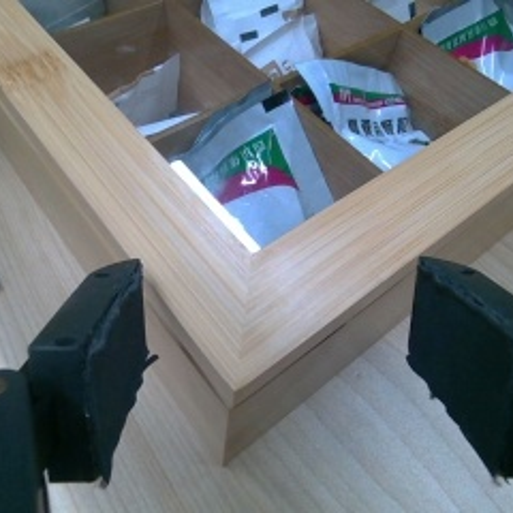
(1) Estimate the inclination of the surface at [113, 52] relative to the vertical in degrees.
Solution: 14
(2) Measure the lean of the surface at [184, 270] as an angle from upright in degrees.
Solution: 89
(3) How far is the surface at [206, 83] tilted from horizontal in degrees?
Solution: 86
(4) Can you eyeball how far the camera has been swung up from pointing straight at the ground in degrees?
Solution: 34
